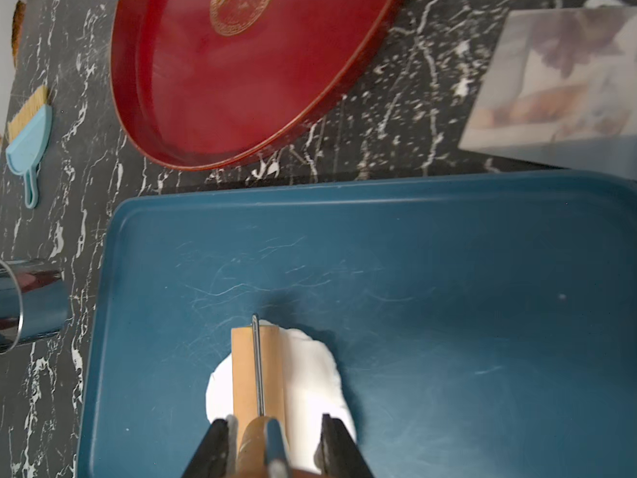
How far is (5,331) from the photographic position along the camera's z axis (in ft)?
0.80

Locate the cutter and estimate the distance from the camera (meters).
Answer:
[29, 302], 0.230 meters

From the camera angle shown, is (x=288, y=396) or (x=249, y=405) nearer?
(x=249, y=405)

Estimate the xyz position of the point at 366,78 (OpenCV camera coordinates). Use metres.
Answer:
(0.030, -0.099, 0.224)

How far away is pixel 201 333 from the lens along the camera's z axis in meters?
0.24

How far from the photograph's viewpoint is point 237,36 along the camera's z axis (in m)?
0.28

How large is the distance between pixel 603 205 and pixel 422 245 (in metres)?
0.07

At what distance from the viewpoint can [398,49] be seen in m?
0.22

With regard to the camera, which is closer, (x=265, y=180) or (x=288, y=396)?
(x=288, y=396)

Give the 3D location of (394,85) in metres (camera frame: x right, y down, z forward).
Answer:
(0.046, -0.090, 0.216)

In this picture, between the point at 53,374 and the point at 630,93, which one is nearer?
the point at 630,93

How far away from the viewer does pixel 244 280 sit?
0.770ft

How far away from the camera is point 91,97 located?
38.1 centimetres

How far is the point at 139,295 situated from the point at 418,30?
291 millimetres

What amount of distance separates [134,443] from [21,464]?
0.23 meters

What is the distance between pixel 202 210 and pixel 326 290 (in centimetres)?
12.7

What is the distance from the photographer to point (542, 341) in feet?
0.53

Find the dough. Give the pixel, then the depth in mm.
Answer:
(311,372), 193 mm

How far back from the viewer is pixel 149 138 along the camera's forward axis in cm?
30.1
